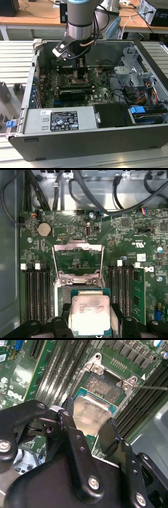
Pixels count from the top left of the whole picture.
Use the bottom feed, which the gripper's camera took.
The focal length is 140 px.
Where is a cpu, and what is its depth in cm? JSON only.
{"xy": [91, 414], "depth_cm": 14.5}
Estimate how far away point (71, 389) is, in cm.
18.7
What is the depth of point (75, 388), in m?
0.186
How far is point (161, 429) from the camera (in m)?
0.191
